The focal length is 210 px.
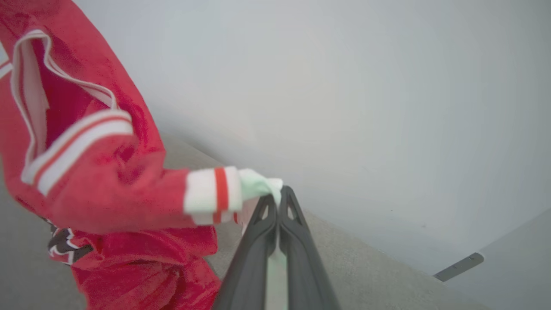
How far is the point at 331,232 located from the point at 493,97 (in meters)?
0.259

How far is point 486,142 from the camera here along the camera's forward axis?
26.0 centimetres

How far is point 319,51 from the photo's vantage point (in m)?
0.287

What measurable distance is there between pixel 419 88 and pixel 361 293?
263mm

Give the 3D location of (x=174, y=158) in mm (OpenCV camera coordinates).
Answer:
(-176, 6, 377)

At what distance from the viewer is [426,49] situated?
23.6 cm

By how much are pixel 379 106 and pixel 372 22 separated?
0.106 meters

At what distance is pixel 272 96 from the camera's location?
0.359 m

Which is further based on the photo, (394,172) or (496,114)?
(394,172)

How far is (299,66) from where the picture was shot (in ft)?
1.015

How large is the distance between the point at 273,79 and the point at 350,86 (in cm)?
11.8

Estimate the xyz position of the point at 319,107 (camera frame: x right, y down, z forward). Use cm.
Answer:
(7.2, -7.4, 33.4)

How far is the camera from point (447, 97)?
253 mm

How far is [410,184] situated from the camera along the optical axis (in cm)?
34.3

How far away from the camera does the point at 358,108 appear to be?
30.8 cm

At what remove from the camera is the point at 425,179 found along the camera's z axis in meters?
0.326

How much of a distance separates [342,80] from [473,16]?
0.147 metres

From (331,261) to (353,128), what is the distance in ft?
0.640

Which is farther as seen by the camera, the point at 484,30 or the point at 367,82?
the point at 367,82

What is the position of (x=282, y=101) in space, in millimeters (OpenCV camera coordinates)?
(15, -89, 357)

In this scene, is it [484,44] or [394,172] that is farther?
[394,172]
